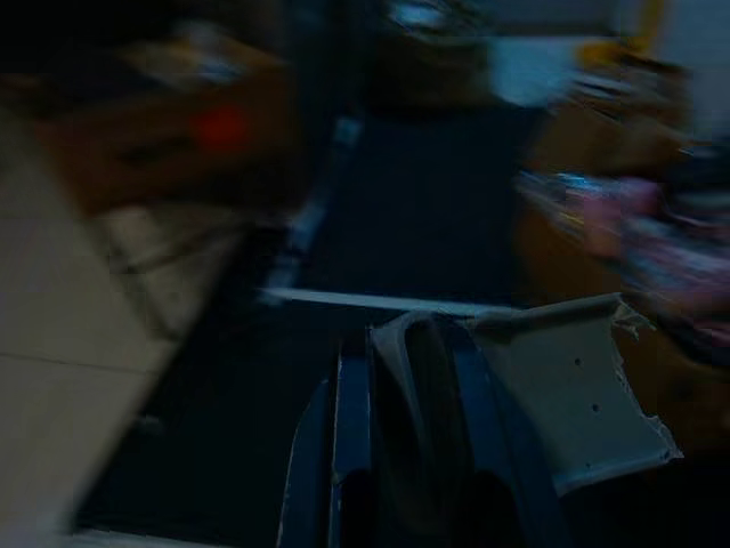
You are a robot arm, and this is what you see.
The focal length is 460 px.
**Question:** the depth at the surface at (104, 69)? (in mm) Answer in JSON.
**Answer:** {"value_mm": 931}

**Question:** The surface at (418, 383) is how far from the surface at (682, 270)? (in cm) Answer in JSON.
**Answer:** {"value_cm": 77}

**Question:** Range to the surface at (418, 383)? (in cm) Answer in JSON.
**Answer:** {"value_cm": 9}

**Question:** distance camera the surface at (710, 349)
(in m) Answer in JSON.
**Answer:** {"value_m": 0.62}

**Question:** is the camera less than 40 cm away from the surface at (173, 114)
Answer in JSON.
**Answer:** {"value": false}

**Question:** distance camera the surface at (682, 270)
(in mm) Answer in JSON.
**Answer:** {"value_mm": 701}

